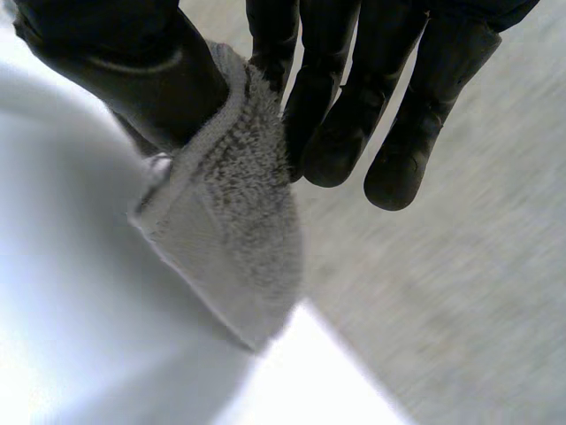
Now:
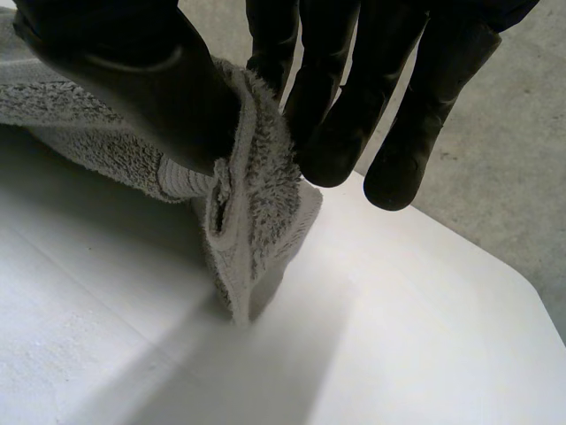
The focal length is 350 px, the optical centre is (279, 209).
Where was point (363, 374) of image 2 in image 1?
out of view
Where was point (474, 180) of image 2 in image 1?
[450, 385]
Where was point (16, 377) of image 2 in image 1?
out of view
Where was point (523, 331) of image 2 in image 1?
out of view
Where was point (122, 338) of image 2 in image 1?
out of view
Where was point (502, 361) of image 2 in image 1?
out of view
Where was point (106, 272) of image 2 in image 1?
out of view
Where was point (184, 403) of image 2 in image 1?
out of view
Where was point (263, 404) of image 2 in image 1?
out of view
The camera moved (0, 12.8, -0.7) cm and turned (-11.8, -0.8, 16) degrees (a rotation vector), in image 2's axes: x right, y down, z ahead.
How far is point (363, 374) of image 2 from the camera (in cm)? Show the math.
Same point in image 1: out of view, so can't triangulate
Estimated depth: about 24.1 cm
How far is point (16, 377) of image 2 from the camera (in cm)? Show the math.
Same point in image 1: out of view, so can't triangulate
Estimated depth: about 15.0 cm
